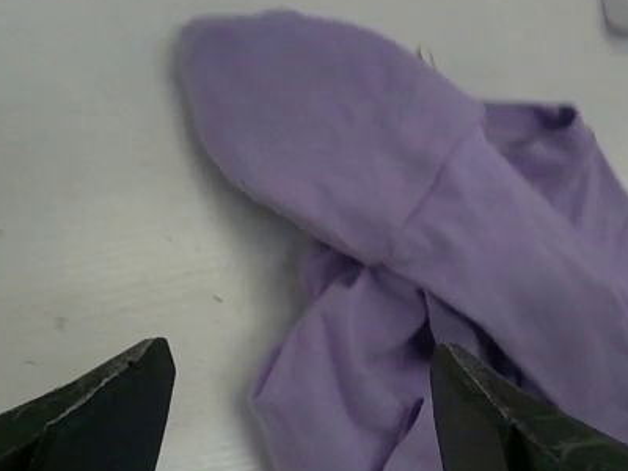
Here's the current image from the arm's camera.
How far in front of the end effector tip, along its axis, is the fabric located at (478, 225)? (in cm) Counting only the direction the gripper points, the fabric is ahead of the jaw tips by 9.6 centimeters.
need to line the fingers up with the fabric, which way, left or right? With respect to the fingers, the fabric is located on the right.
